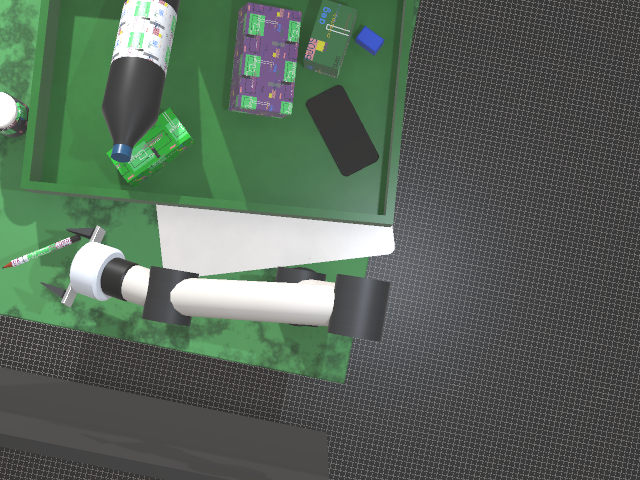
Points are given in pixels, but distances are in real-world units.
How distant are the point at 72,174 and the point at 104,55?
20.7 centimetres

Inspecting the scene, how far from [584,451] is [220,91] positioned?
1290 mm

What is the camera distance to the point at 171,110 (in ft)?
5.912

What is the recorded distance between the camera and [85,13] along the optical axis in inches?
74.15

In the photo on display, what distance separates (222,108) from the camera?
6.153 feet

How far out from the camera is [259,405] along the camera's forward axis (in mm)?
2599

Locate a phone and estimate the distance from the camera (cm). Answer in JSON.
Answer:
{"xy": [342, 130], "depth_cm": 186.5}

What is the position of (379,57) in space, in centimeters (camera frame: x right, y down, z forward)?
(10.0, -30.6, 188.0)

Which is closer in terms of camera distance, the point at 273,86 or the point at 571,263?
the point at 273,86

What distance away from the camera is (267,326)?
186.2 cm

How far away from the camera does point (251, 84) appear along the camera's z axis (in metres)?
1.798

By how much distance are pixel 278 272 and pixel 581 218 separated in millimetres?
1174

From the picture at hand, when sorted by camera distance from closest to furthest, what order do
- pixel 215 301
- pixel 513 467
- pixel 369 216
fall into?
pixel 215 301
pixel 369 216
pixel 513 467

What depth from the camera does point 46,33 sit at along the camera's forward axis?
1.814 metres

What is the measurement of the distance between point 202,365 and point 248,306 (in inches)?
41.63

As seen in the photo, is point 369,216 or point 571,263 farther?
point 571,263

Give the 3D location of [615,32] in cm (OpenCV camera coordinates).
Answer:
(69.6, -48.9, 264.1)

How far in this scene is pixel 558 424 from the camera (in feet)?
8.519
